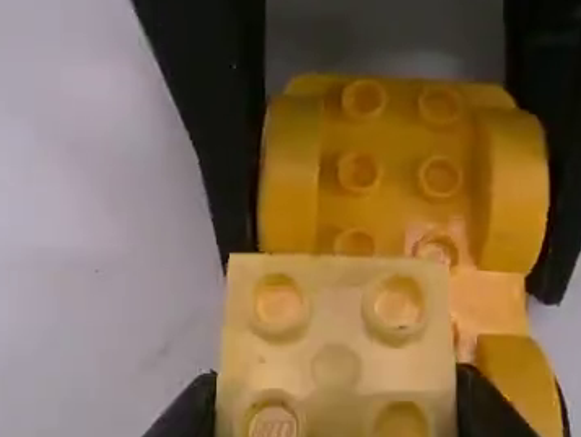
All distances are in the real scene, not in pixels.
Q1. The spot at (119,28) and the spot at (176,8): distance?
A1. Roughly 7.1 centimeters.

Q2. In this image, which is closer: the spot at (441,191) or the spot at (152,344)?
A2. That's the spot at (441,191).

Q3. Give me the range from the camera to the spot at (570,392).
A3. 13.9 centimeters.

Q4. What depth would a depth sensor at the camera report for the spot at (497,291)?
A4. Somewhere near 12.2 centimeters.

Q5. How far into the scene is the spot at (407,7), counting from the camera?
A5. Around 16.6 centimeters.

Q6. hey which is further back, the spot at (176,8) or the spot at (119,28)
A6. The spot at (119,28) is more distant.

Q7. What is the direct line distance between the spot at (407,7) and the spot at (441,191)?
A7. Best guess: 6.6 centimeters.

